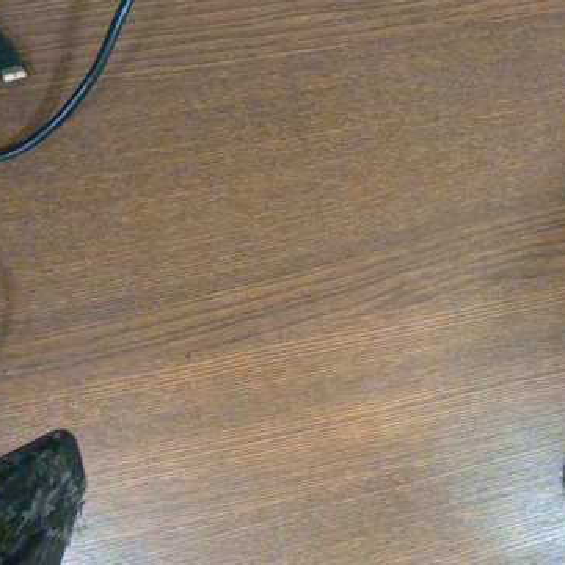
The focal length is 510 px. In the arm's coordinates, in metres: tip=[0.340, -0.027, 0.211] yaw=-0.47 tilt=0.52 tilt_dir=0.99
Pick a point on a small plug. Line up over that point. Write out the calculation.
Small plug: pixel (2, 52)
Going straight down, the gripper lands at: (313, 357)
Offset right in the picture ≈ -0.188 m
Offset up in the picture ≈ 0.183 m
Picture right, in the arm's axes = (cos(yaw), sin(yaw)) = (cos(-0.47), sin(-0.47)) = (0.892, -0.453)
Picture up, in the arm's axes = (-sin(yaw), cos(yaw)) = (0.453, 0.892)
Move = offset right × picture right + offset up × picture up = -0.188 × (0.892, -0.453) + 0.183 × (0.453, 0.892) = (-0.085, 0.248) m
Goal = tip + move = (0.340, -0.027) + (-0.085, 0.248) = (0.255, 0.221) m
Length of the move = √((-0.085)² + 0.248²) = 0.262 m
Lined up before moving (within 0.02 m)? 0.262 ≥ 0.02, so no
